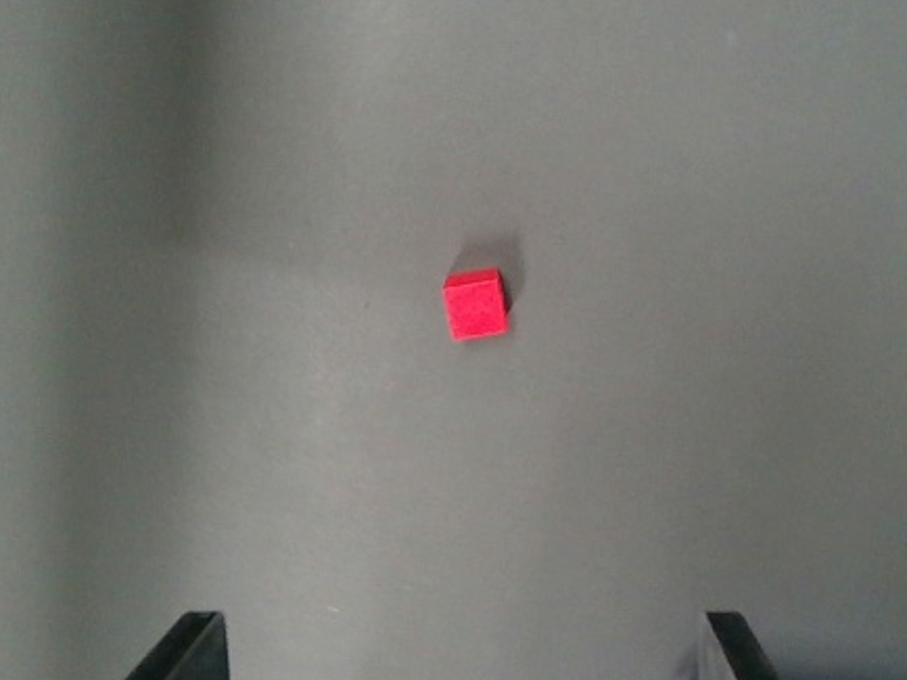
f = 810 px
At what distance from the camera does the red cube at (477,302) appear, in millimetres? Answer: 528 millimetres
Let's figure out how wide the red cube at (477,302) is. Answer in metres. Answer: 0.038 metres
